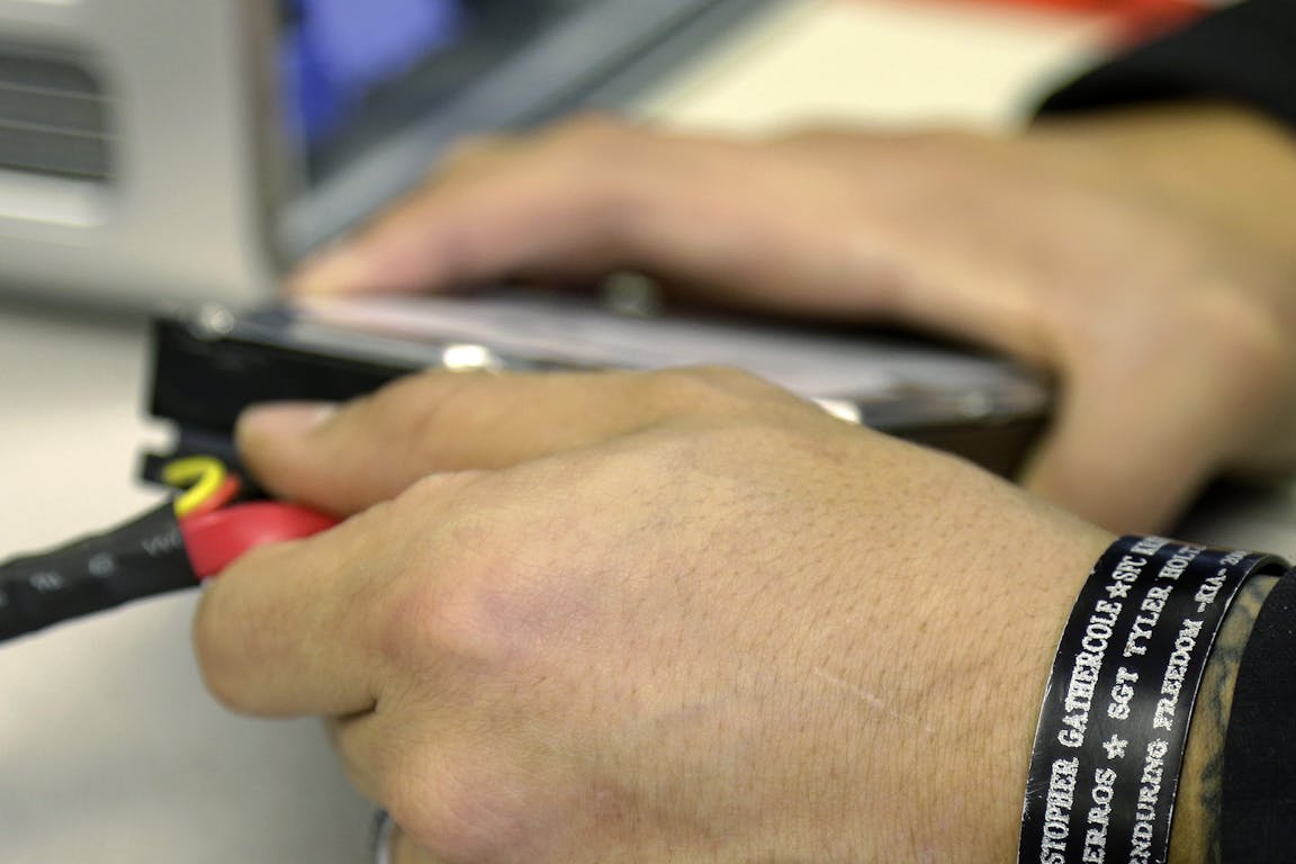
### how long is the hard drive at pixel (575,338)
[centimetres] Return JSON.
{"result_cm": 13.5}

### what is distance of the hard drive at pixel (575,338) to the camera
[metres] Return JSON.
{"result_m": 0.383}

